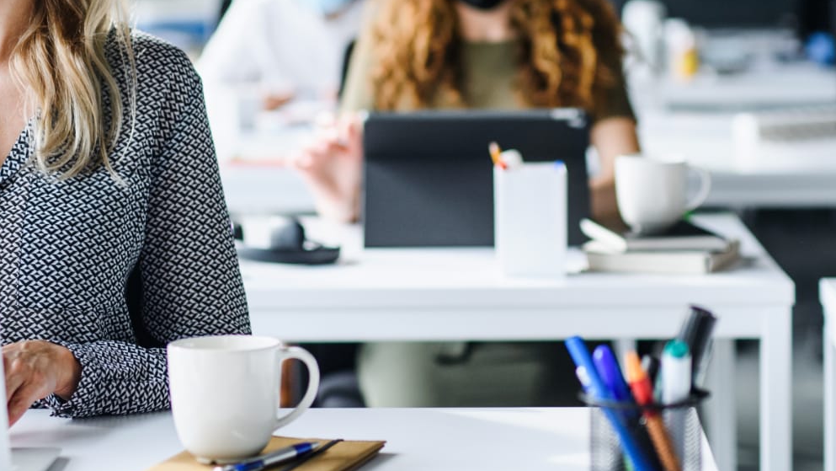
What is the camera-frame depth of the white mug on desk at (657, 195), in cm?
207.6
